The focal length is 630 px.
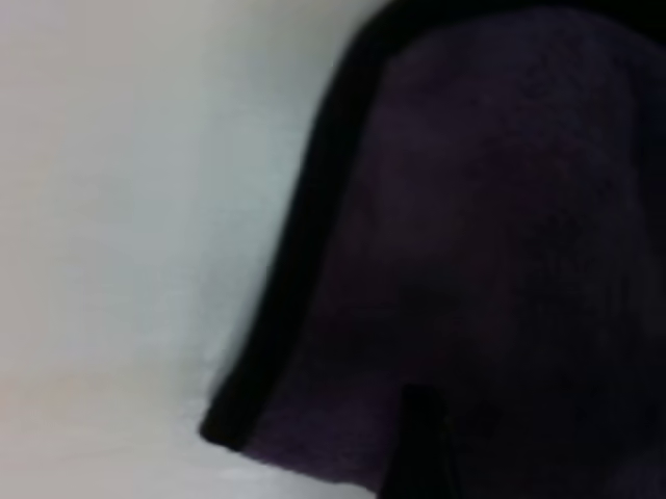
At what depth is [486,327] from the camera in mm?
134

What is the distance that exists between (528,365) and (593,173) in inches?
1.67

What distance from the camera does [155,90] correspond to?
12.7 centimetres

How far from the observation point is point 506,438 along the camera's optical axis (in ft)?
0.459

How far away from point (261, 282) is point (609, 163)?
0.075m

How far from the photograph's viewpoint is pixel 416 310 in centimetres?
13.2

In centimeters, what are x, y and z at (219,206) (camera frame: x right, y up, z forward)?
(-2.3, 1.0, 13.3)

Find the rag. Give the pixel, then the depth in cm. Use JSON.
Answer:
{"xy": [489, 260], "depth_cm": 13.1}

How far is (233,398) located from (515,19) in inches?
3.77

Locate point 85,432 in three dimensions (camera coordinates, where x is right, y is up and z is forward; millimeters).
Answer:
(-54, -40, 144)

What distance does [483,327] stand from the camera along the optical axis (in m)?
0.134

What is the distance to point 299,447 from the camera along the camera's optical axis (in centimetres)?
13.9

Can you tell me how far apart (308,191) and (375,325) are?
0.031 metres

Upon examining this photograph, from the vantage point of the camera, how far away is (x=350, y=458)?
140mm

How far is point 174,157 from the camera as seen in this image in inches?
5.12
